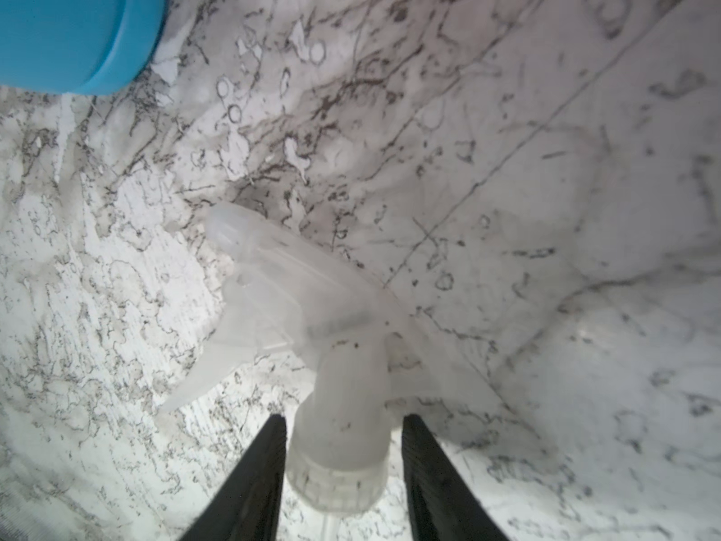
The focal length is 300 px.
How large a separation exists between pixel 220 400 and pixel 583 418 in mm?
135

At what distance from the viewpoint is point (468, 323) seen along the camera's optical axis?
0.283ft

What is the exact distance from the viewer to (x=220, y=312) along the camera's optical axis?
121mm

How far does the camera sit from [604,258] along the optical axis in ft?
0.233

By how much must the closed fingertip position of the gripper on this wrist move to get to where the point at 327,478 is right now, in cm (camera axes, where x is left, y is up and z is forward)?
(0.4, 0.1, -2.2)

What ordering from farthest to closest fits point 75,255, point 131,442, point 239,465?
1. point 131,442
2. point 75,255
3. point 239,465

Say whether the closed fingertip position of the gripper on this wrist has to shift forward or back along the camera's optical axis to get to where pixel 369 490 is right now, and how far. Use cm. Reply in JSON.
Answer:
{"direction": "back", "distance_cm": 2.0}

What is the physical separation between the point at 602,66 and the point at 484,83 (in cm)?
2.2

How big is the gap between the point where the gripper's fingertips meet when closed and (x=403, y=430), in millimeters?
17

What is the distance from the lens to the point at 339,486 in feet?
0.245

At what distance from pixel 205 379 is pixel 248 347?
0.036 meters

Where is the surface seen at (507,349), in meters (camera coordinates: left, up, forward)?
(-0.040, -0.020, 0.084)

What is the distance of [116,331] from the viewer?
15.2cm

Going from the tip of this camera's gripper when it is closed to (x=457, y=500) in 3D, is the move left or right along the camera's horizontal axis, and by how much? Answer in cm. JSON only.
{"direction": "right", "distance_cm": 2.4}

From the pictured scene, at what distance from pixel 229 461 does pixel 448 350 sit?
0.125m

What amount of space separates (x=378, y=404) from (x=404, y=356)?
0.060 feet

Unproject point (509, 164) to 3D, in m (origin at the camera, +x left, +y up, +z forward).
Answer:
(-0.035, 0.023, 0.072)

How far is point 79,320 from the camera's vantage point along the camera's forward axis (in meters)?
0.164

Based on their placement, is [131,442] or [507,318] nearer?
[507,318]

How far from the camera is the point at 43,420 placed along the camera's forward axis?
0.224 metres

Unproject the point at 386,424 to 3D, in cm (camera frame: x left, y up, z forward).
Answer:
(-0.7, -3.9, 8.3)

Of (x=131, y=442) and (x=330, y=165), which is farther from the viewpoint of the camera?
(x=131, y=442)

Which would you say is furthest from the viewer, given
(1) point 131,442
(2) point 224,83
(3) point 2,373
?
(3) point 2,373

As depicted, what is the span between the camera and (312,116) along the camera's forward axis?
85mm

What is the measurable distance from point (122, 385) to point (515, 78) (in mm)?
219

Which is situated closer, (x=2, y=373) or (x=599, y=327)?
(x=599, y=327)

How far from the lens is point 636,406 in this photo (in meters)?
0.077
